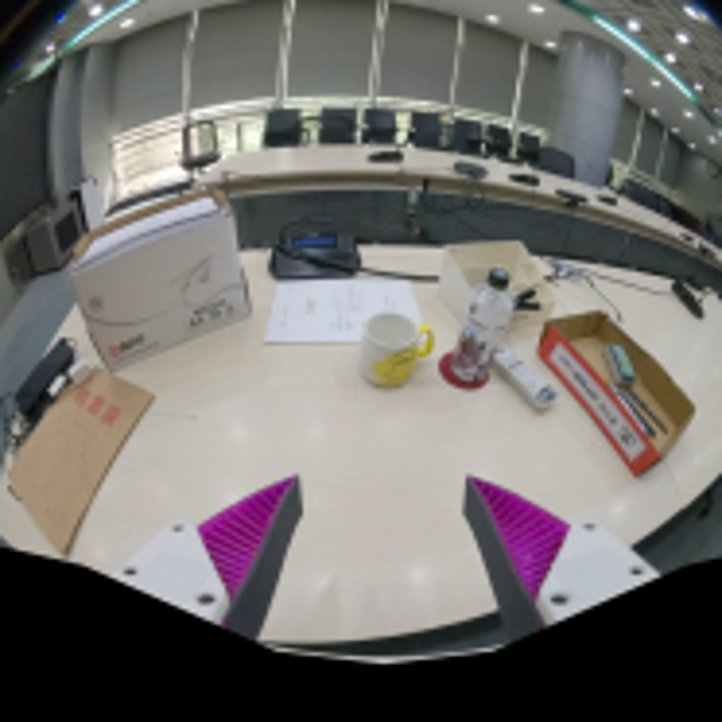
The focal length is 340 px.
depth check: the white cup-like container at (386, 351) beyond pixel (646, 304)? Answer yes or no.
No.
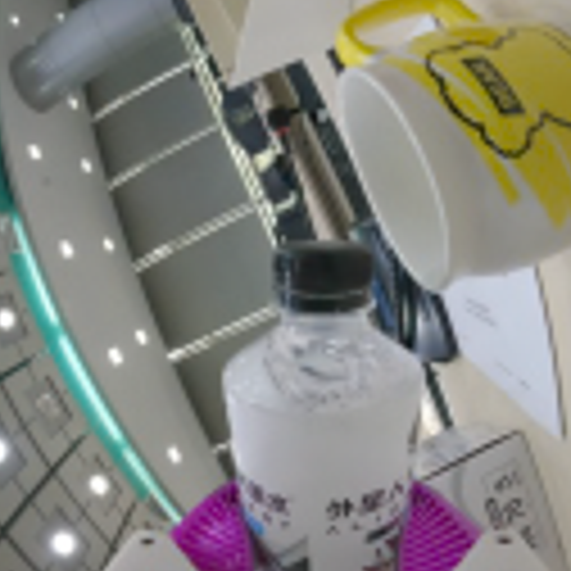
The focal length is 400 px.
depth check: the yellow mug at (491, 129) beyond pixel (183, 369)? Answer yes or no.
No.
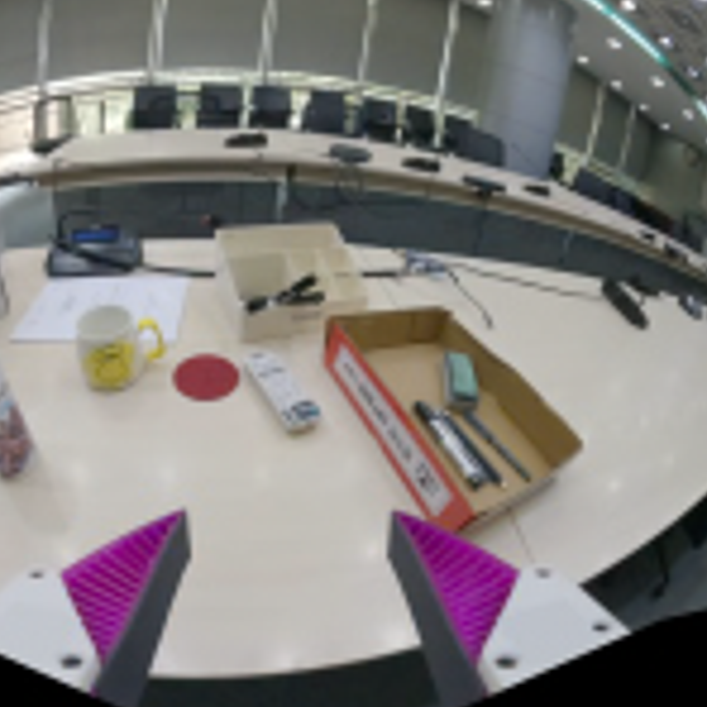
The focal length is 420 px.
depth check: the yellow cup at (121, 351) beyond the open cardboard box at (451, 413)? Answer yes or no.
No.
